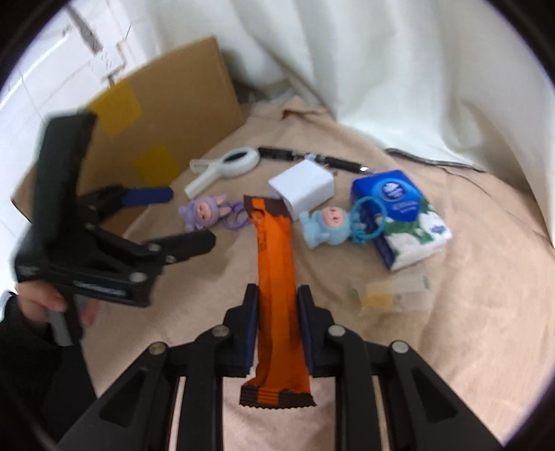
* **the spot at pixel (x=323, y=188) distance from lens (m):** 0.163
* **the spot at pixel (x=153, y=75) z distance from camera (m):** 0.162
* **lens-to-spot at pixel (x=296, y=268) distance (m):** 0.147
